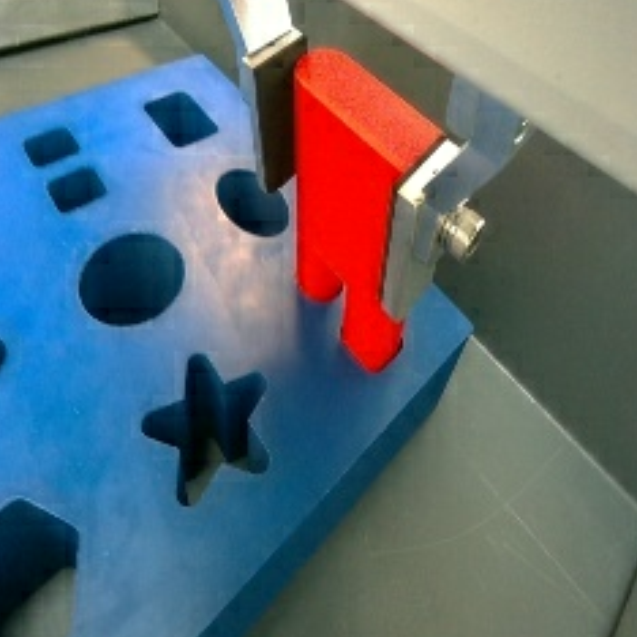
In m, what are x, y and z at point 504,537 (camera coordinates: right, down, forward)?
(0.087, 0.077, 0.199)

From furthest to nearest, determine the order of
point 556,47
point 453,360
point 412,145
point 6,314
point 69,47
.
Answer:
point 69,47 → point 453,360 → point 6,314 → point 412,145 → point 556,47

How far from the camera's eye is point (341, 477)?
0.497 feet

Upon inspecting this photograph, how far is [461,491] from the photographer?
208 millimetres

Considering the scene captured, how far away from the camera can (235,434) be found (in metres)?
0.19

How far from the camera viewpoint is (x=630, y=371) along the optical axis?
0.681ft

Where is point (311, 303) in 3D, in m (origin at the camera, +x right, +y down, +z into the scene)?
(-0.003, -0.005, 0.189)

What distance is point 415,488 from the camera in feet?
0.68

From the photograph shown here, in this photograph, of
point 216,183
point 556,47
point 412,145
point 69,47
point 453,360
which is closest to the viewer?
point 556,47

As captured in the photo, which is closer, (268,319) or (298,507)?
(298,507)

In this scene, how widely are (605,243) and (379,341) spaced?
0.13 meters

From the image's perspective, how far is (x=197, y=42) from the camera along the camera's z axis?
0.38 m

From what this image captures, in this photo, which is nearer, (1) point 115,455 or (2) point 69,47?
(1) point 115,455

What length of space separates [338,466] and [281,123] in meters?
0.09

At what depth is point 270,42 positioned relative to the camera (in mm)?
129

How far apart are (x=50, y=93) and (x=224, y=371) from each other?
28.1 centimetres

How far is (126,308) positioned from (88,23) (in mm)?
278

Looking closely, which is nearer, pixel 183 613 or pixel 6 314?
pixel 183 613

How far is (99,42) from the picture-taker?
14.88 inches

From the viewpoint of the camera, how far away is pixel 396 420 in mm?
171

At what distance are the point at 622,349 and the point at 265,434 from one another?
17.9 cm

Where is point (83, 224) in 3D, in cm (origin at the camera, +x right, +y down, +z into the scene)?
(-10.9, -3.3, 19.5)

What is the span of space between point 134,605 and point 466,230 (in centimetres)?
12.1
